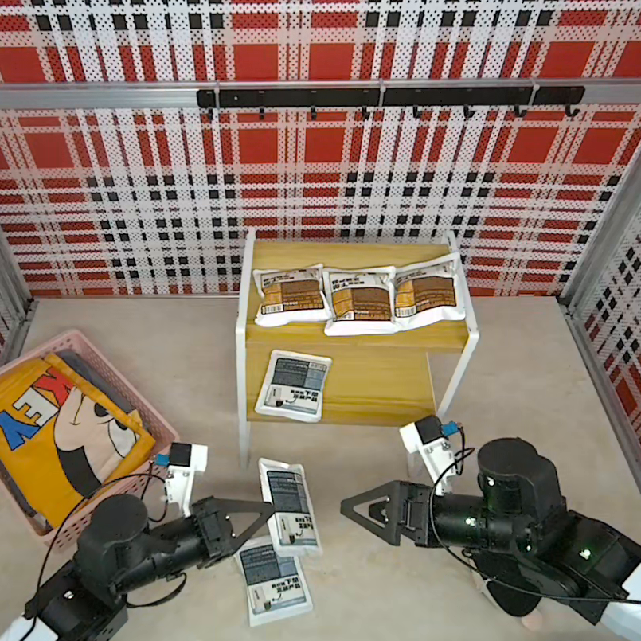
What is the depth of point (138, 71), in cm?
90.5
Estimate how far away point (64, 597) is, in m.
0.592
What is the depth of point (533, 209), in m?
1.125
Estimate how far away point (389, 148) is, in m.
1.027
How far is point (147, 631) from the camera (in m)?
0.829
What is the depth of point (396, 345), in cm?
72.2
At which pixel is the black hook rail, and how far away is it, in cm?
(361, 98), 91.4 cm
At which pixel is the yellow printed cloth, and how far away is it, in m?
(64, 436), 0.949 m
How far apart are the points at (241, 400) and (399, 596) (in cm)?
38.3
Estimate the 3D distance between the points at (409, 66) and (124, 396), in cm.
70.5
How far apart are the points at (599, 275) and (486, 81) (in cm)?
49.7
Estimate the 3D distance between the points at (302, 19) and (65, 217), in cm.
57.4
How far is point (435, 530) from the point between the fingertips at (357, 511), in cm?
10.6
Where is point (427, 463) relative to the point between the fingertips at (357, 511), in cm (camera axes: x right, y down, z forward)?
7.3, -6.8, -4.7
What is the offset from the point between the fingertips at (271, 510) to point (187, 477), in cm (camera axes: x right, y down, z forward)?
-10.0, -4.6, -2.3
